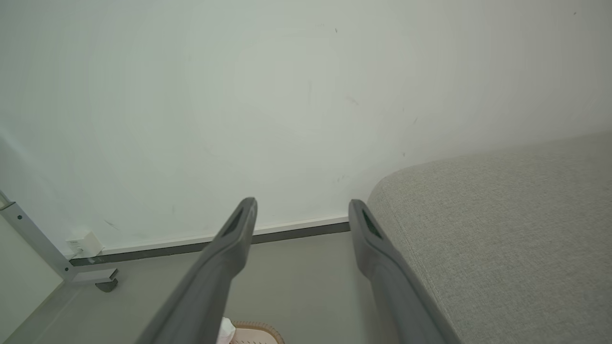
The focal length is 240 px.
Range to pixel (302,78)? Estimated at 58 cm.
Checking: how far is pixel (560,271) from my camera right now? That's 20 cm.
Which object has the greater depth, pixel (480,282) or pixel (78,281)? It's pixel (78,281).
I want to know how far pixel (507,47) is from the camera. 52 cm, roughly.
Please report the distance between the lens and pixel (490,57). 53 cm from the camera.
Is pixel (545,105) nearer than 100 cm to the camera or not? yes
